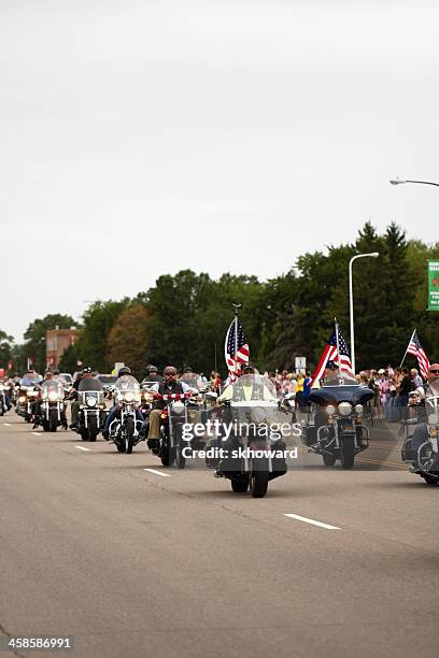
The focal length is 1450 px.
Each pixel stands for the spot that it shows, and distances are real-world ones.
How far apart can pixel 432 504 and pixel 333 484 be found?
13.4 ft

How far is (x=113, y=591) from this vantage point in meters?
10.5

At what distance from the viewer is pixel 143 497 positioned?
1902 cm

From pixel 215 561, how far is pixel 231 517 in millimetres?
3920

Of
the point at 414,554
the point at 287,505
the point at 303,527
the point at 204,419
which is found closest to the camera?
the point at 414,554

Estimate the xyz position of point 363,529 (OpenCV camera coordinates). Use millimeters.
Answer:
(1470, 2053, 14797)

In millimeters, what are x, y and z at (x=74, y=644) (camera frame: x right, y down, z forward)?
(-845, 1844, 8445)

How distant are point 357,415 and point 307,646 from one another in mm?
16727

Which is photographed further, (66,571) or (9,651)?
(66,571)

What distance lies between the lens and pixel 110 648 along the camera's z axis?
27.3 feet

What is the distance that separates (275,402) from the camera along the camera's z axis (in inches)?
763

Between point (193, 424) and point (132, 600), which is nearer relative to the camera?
point (132, 600)

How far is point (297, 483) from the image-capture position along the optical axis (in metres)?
22.0

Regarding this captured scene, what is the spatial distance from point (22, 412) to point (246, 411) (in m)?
34.8

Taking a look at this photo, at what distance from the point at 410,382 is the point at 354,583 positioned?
2914cm

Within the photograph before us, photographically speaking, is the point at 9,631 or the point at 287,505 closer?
the point at 9,631

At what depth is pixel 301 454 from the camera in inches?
1208

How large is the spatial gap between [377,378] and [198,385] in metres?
24.4

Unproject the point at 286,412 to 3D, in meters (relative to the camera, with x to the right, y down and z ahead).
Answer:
(0.91, 1.12, 19.50)

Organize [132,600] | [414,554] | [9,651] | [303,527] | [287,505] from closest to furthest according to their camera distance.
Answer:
[9,651] → [132,600] → [414,554] → [303,527] → [287,505]

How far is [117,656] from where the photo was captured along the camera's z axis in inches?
319

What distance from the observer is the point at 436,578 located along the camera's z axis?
11.1m

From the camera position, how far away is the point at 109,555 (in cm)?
1271
